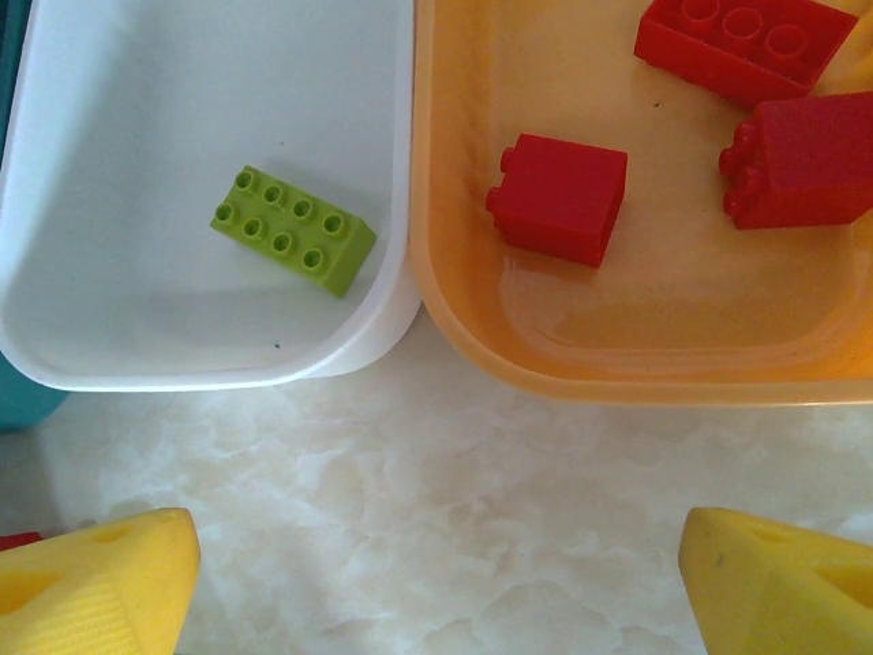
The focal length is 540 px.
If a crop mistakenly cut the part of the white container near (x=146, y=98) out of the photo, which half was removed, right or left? left
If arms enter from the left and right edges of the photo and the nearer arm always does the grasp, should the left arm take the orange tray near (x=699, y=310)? no
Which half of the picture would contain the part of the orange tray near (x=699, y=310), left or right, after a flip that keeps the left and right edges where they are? right
